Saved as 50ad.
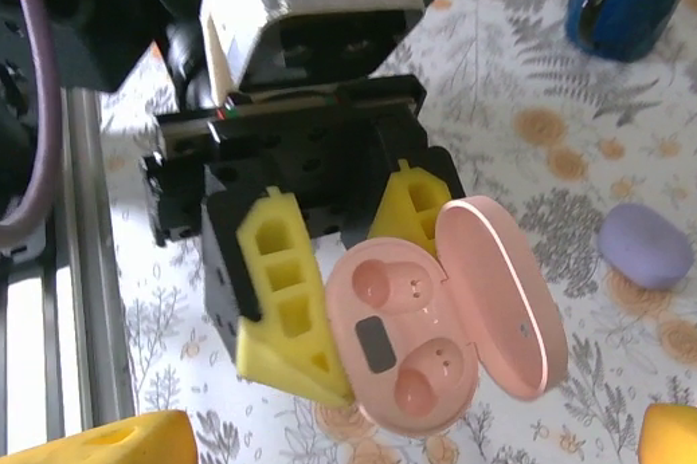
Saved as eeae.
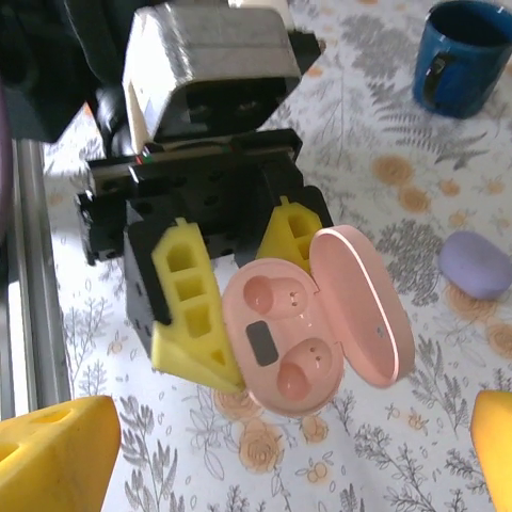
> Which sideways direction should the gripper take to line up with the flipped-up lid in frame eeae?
right
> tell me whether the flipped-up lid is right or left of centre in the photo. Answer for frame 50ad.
right
